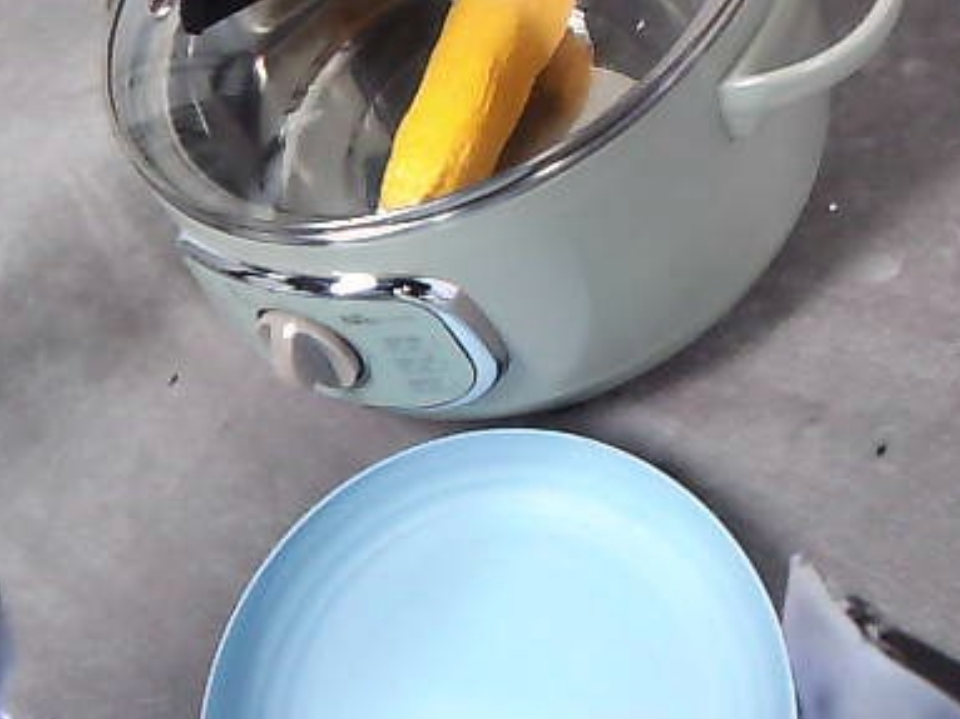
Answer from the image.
Decreasing the gripper's distance from the plate at (502, 697) requires a lateral move to the right.
The correct sideways move for the gripper to avoid the yellow corn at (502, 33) is to the left.
In this shot, the vertical image direction of the yellow corn with respect to the plate at (502, 697) is up.
